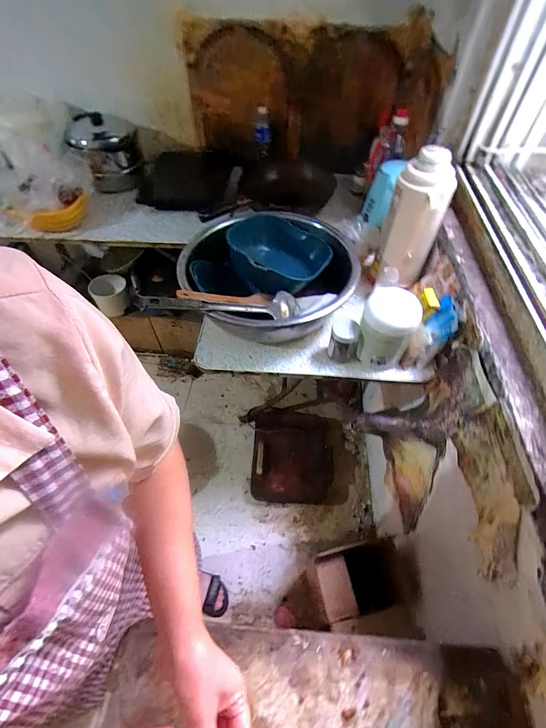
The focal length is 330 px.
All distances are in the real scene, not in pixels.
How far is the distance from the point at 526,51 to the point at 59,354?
1057mm

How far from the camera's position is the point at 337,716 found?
0.433 meters

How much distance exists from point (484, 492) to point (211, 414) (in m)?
1.229

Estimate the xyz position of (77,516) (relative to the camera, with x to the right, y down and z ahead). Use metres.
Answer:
(-0.136, 0.107, 0.232)

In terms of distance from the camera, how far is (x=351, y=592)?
32.85 inches

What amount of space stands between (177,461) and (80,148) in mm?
1385

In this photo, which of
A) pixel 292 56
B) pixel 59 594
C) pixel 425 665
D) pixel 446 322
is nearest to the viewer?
pixel 59 594

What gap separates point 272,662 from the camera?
46.2 centimetres

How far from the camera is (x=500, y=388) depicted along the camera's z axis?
21.00 inches

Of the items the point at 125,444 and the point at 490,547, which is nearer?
the point at 125,444

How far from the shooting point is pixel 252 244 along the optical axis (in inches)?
37.14

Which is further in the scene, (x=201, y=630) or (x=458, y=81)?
(x=458, y=81)

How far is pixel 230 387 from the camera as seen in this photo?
1.648m

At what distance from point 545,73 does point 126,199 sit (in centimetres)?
124.0

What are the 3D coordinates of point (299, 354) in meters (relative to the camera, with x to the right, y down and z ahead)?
(0.063, -0.023, 0.787)

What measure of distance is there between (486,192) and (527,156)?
0.198m

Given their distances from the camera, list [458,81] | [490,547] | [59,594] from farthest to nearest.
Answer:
[458,81], [490,547], [59,594]

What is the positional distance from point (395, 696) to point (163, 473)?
43.2 cm

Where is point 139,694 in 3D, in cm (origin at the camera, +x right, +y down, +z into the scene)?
(-17.9, 44.5, 44.8)

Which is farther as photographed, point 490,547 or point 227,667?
point 490,547

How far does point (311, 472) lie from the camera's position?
1.255 metres

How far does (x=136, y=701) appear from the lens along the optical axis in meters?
0.444

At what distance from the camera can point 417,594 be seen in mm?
829
